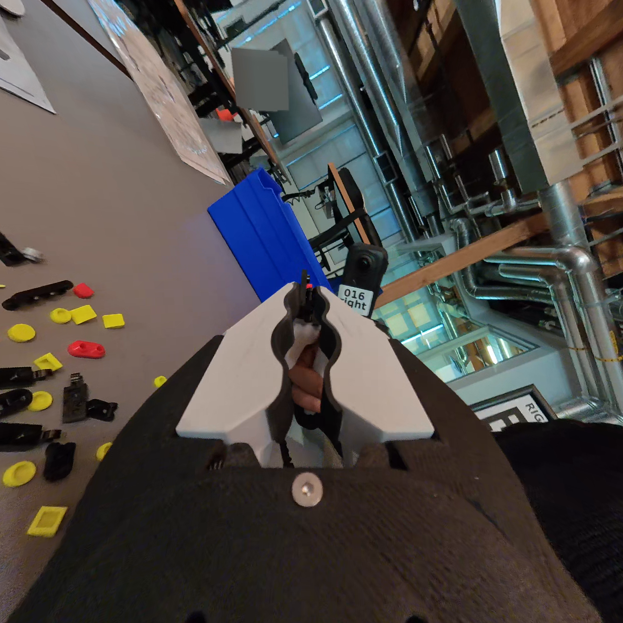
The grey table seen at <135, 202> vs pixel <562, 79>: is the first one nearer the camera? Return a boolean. True
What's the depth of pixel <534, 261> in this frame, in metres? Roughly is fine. Estimated at 2.41 metres.
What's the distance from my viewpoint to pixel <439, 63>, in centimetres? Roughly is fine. That's 363 centimetres.
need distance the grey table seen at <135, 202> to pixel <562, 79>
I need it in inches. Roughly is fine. Approximately 148 inches.
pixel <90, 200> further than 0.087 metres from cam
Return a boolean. True
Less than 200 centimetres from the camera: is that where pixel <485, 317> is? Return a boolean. False
